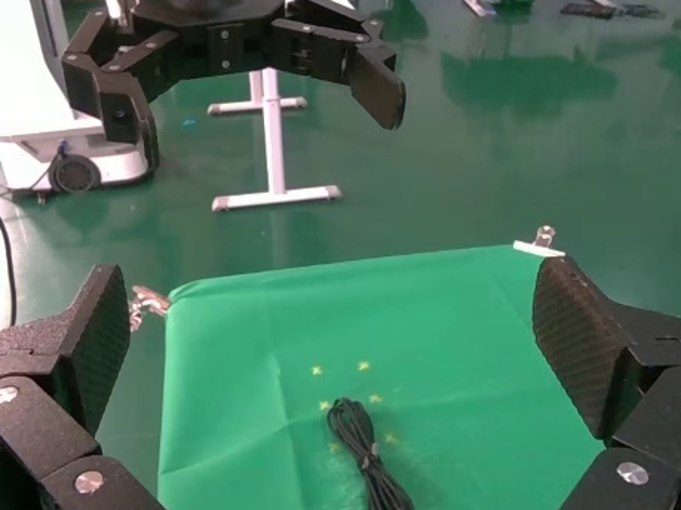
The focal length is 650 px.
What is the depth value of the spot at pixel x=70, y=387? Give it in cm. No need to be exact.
Its depth is about 11 cm.

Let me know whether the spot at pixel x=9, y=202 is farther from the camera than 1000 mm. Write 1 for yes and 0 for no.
1

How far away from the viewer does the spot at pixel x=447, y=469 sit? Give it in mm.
I'd say 681 mm.

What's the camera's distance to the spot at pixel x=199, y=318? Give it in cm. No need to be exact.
Its depth is about 86 cm.

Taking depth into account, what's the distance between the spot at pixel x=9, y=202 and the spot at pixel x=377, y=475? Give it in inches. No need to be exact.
Looks like 84 in.

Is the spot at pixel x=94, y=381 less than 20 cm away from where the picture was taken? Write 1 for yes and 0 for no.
1

